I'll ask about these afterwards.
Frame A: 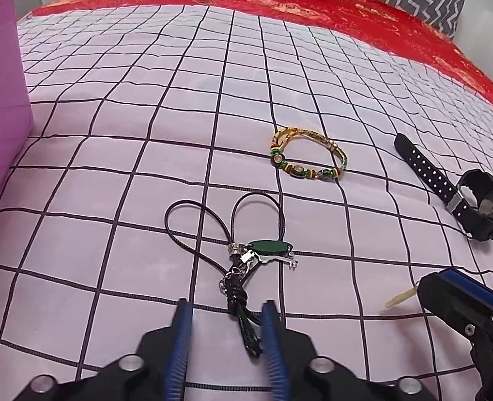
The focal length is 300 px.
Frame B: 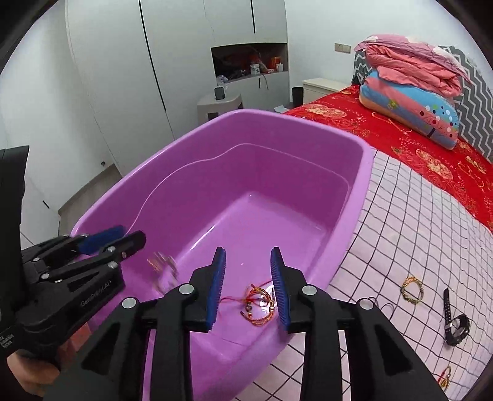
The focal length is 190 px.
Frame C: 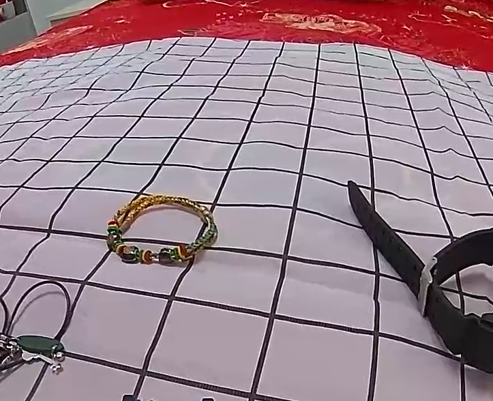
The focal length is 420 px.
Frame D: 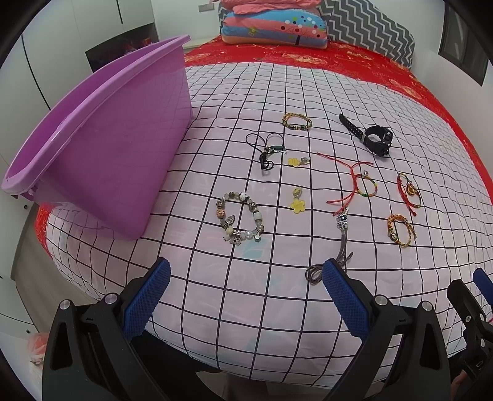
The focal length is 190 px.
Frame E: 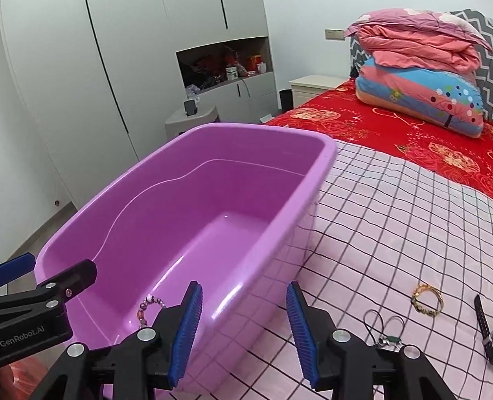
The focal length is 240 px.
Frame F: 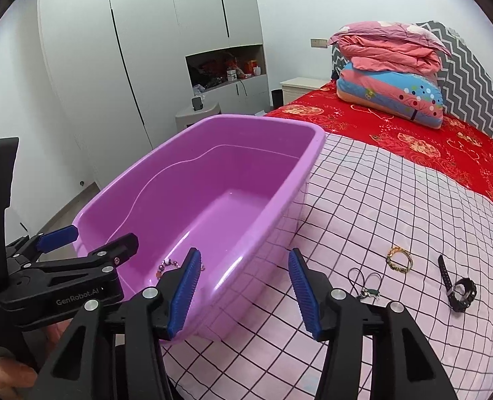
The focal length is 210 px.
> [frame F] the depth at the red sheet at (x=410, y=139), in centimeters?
64.5
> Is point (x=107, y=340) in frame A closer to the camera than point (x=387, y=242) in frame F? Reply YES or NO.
YES
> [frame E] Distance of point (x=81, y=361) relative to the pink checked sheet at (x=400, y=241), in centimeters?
46.5
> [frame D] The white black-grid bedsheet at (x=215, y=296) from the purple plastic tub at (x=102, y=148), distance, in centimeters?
19.8
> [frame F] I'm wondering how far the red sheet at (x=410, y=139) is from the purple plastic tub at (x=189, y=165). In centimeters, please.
87.5
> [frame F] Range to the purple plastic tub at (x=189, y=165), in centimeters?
39.4
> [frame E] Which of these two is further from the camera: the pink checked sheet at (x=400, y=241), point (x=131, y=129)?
point (x=131, y=129)
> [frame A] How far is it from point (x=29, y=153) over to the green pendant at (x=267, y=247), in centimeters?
18.5
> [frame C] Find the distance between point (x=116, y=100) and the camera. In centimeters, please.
40.1
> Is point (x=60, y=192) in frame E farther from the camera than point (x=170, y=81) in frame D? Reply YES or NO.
YES
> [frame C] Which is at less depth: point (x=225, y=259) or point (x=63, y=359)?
point (x=63, y=359)
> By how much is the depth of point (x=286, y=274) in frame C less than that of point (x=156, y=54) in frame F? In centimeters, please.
93.1
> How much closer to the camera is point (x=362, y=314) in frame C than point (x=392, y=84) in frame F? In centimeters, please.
52.3
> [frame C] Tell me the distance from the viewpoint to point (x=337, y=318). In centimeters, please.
18.0
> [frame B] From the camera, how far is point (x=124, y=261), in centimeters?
23.5
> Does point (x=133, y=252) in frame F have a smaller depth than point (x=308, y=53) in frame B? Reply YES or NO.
YES
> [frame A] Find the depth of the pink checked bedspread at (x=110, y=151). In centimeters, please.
18.8
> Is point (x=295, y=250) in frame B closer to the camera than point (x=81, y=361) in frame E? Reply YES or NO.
NO
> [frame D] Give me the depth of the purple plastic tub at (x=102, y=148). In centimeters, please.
13.2
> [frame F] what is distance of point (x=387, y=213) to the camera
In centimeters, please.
38.5
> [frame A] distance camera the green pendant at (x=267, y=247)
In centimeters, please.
16.5
